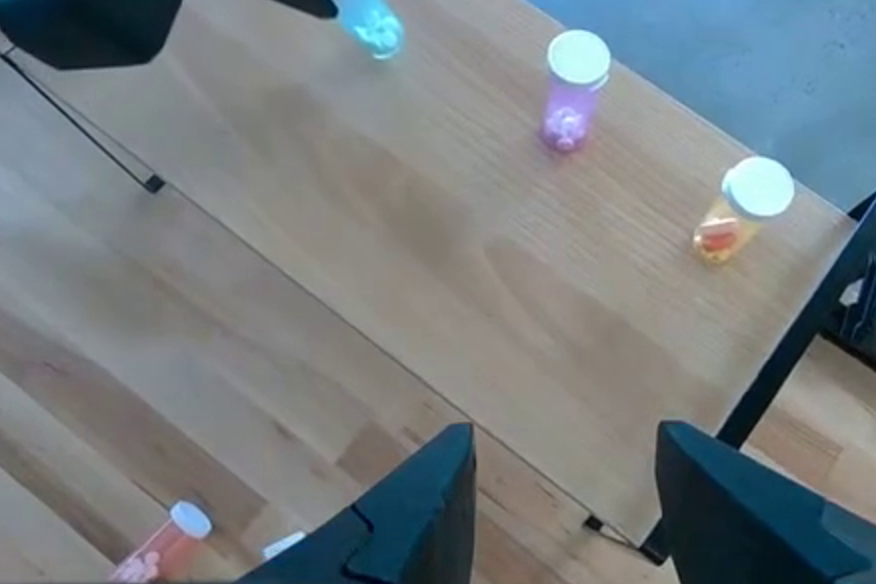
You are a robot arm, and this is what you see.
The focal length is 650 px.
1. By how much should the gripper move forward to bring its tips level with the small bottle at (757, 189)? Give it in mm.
169 mm
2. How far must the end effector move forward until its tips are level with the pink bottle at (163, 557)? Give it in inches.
9.4 in
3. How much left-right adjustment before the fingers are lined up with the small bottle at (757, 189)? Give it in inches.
right by 3.4 in
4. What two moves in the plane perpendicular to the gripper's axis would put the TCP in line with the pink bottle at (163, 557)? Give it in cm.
left by 23.7 cm, down by 22.2 cm
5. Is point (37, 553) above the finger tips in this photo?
no
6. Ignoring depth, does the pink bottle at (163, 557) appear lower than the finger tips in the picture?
yes
